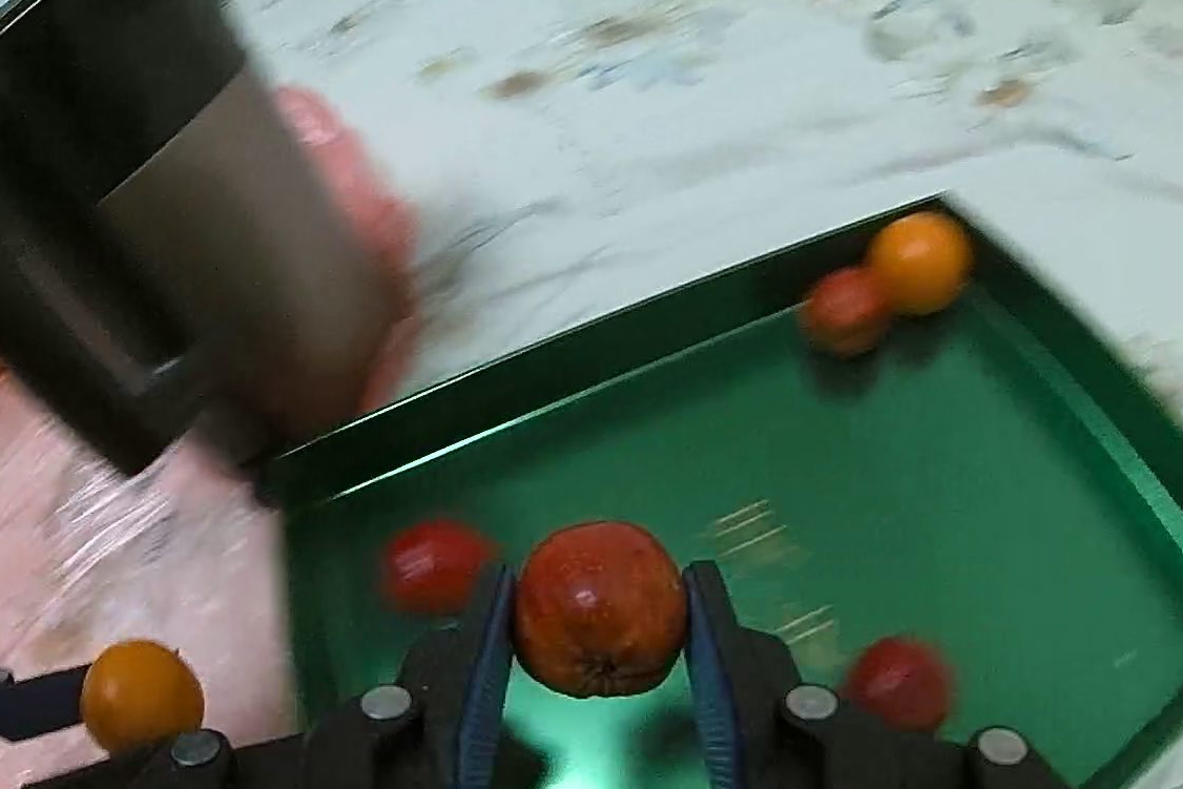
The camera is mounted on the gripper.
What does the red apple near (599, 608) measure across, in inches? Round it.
about 1 in
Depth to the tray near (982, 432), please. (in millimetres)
about 203 mm
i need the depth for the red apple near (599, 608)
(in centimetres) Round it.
about 10 cm
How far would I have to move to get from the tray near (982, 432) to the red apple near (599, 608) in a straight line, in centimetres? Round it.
about 17 cm
